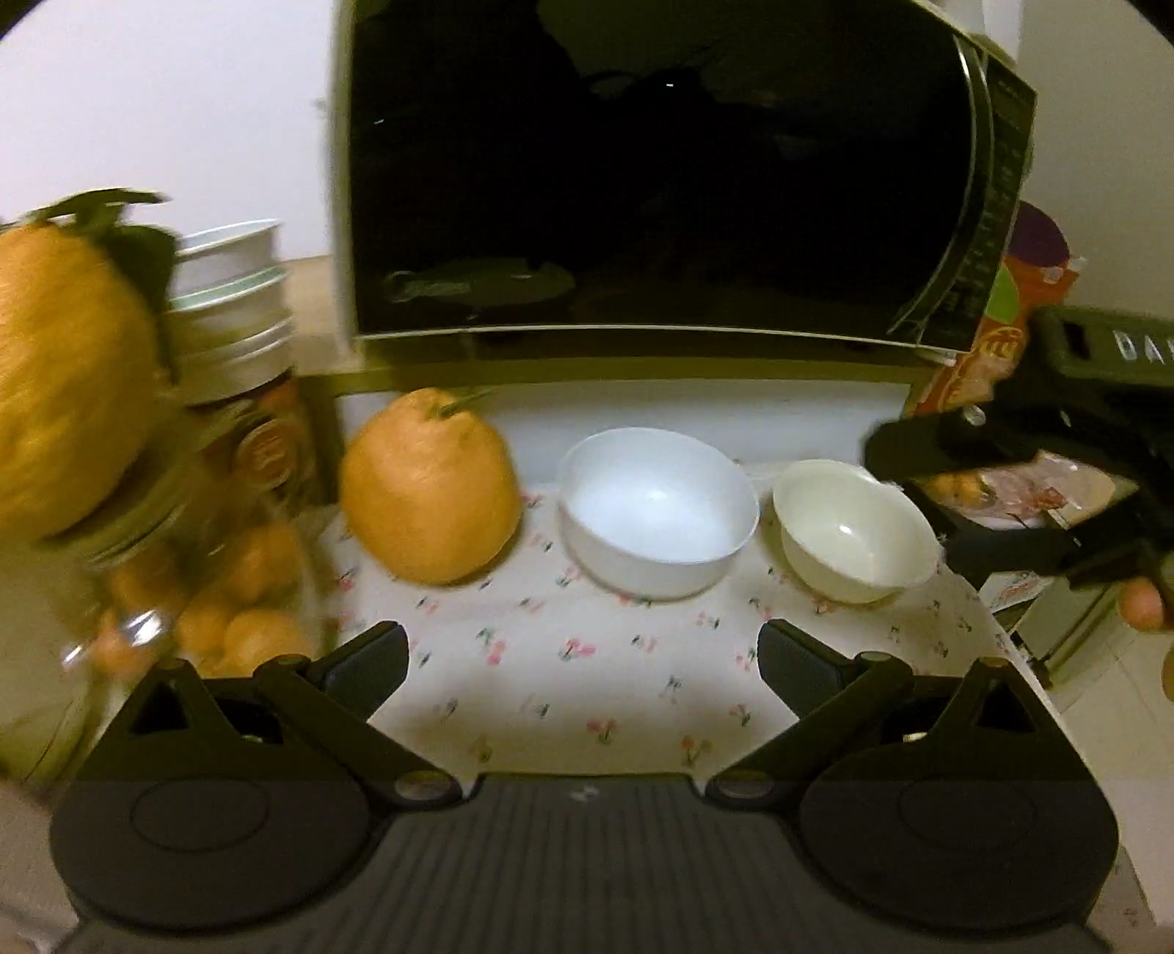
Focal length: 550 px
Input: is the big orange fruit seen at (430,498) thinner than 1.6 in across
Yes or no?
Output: no
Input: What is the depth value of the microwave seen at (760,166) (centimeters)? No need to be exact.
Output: 22 cm
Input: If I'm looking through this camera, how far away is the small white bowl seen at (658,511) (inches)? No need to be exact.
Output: 13 in
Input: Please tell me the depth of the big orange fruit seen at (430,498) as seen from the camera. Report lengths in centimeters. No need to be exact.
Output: 24 cm
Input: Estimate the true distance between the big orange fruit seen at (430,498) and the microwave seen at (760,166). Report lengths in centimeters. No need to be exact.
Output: 22 cm
